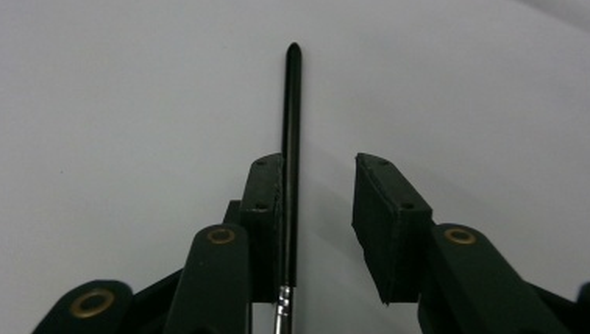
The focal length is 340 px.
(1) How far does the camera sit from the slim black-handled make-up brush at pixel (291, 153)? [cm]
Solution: 13.3 cm
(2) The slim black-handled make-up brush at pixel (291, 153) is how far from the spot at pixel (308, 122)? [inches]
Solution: 0.7 in
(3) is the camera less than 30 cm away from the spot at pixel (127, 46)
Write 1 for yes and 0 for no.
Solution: 1
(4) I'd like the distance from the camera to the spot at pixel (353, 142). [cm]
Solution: 13.8 cm
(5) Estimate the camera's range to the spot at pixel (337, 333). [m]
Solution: 0.114 m
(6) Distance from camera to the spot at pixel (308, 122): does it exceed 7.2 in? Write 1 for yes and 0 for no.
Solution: 0
